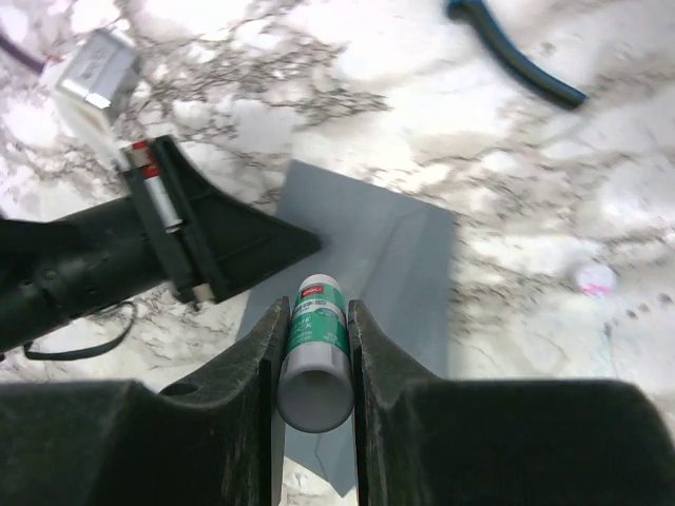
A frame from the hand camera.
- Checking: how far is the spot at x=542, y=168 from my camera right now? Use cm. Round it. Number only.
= 26
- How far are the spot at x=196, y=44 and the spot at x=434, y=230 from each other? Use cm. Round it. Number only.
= 25
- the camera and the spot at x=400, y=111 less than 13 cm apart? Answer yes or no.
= No
